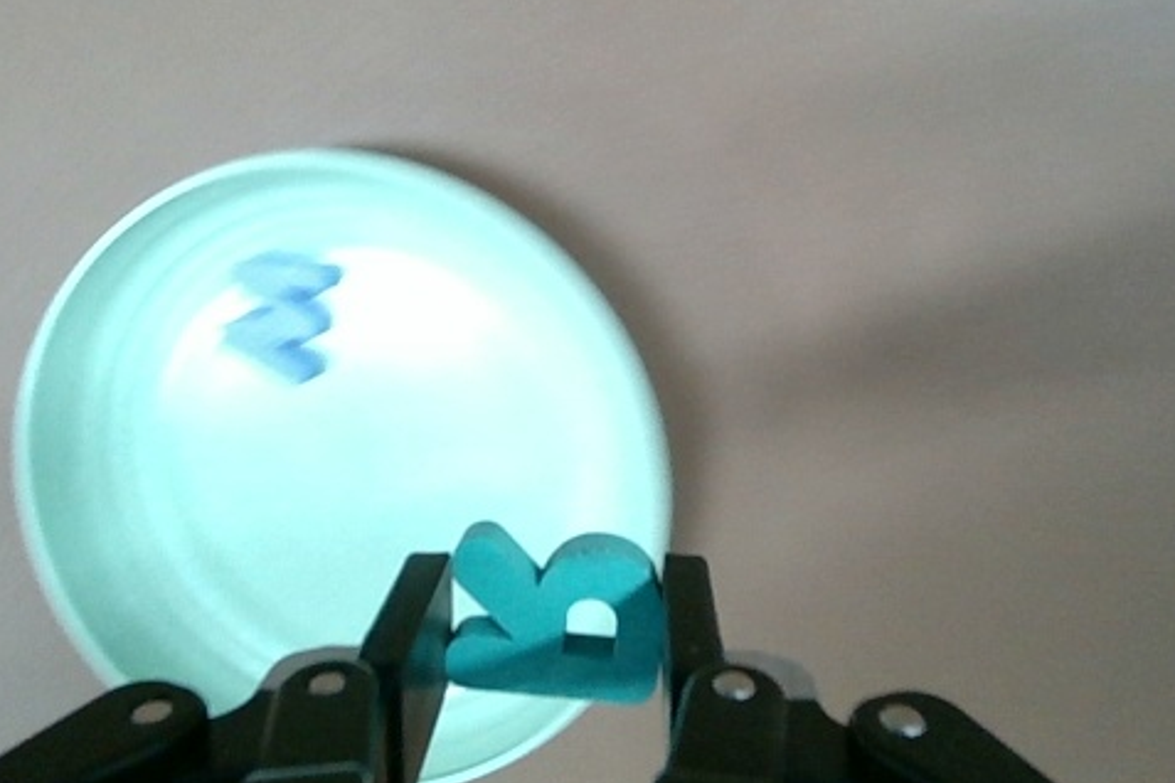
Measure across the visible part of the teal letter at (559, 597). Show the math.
Physical size ≈ 2.4 cm
Opposite edges: (551, 695), (565, 543)
Size in the image = sqrt((565 - 551)^2 + (695 - 543)^2) = 153 px
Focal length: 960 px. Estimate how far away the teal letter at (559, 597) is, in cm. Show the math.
Depth = focal length * physical size / size in the image = 960 * 2.4 / 153 = 15.1 cm
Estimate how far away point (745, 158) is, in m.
0.28
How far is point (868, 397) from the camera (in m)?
0.28
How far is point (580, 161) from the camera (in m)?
0.28
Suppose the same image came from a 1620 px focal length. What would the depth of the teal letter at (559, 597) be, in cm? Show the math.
Depth = focal length * physical size / size in the image = 1620 * 2.4 / 153 = 25.4 cm
